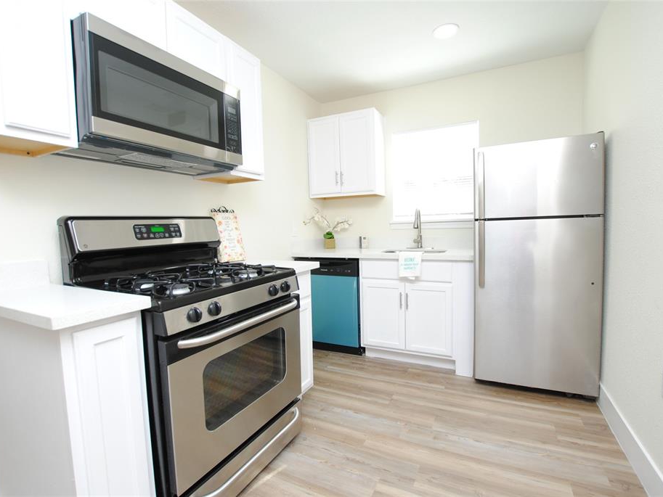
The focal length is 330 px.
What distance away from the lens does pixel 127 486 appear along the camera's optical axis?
104 centimetres

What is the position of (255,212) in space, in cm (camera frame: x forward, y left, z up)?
(262, 61, 29)

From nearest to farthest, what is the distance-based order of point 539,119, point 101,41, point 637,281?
point 101,41
point 637,281
point 539,119

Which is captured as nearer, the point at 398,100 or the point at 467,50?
the point at 467,50

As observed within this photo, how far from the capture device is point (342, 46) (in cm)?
247

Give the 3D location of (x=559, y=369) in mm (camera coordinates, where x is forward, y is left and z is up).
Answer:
(2132, -1475, -785)

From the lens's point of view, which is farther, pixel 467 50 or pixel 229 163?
pixel 467 50

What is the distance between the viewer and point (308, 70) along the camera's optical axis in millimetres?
2828

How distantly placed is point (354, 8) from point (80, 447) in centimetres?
249

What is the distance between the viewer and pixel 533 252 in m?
2.15

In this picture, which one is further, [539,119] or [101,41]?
[539,119]

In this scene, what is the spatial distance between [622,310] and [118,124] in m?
2.55

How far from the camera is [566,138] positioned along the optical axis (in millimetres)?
2035

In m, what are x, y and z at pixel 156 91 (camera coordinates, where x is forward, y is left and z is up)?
(1.43, 0.77, 0.69)

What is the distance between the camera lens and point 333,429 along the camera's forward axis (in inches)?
73.8

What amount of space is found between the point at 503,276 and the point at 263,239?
1.81m

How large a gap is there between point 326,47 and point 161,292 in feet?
7.22

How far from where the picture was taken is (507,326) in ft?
7.36

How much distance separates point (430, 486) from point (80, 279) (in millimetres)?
1753

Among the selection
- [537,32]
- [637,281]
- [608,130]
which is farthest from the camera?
[537,32]

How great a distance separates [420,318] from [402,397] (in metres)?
0.66

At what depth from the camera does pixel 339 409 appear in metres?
2.08

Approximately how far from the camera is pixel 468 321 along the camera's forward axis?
2472mm
